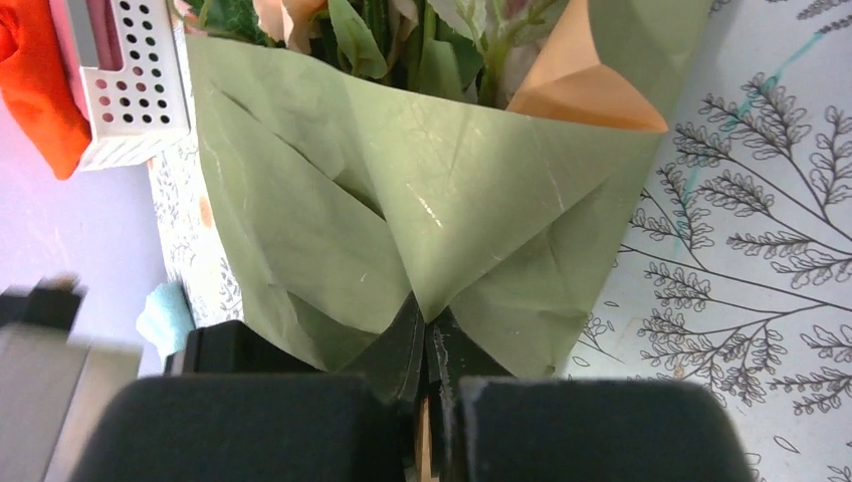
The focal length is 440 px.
If the robot picked up the bouquet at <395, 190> and set it down at the white perforated basket at <134, 95>, would the object move farther from the camera or closer to the camera?
[A] farther [B] closer
Answer: A
Which way must the white perforated basket at <134, 95> move to reach the bouquet, left or right?
[A] left [B] right
Answer: B
Toward the bouquet, does the white perforated basket at <134, 95> need to move up or down in the image?
[A] down [B] up
Answer: A
